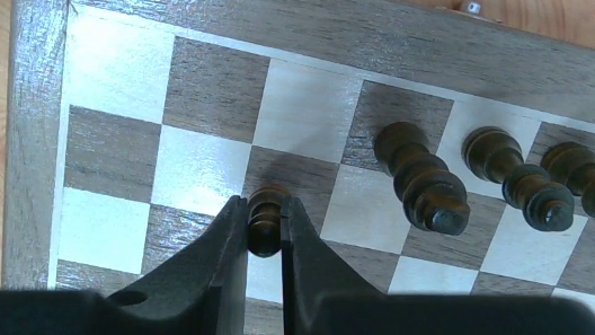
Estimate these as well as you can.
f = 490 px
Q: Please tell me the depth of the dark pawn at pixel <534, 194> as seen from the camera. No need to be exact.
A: 122 millimetres
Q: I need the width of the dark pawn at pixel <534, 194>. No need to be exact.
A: 12 millimetres
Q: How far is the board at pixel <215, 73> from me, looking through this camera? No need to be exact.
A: 155 millimetres
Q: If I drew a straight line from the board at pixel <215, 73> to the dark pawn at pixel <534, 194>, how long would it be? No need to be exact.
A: 98 millimetres
